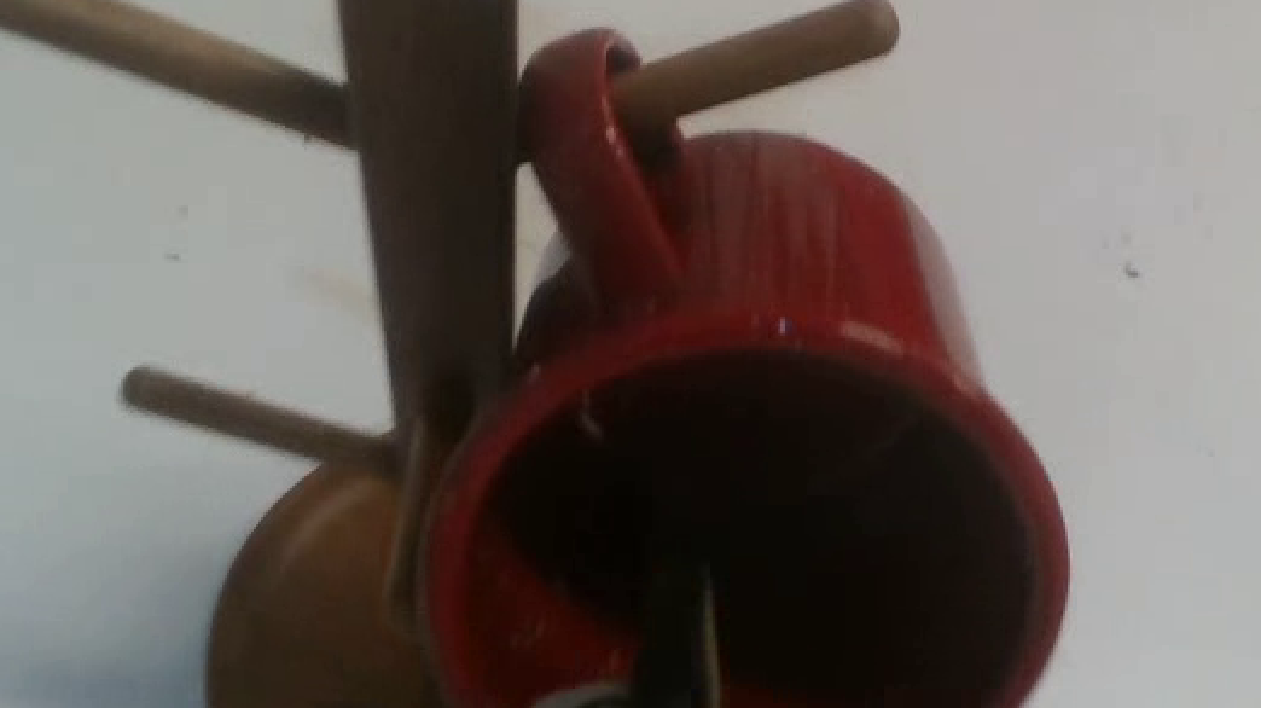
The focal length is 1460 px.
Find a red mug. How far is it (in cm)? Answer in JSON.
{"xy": [793, 486], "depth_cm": 30.6}
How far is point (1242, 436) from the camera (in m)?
0.545
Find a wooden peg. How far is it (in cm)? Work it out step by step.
Location: (757, 56)
Opposite edges: (614, 110), (895, 14)
Apparent span = √((895 - 614)² + (110 - 14)²) = 297 px
Actual span ≈ 4.5 cm
Depth = focal length · actual span / apparent span = 1460 · 4.5 / 297 = 22.1 cm
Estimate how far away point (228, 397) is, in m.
0.315
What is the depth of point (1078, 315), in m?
0.560
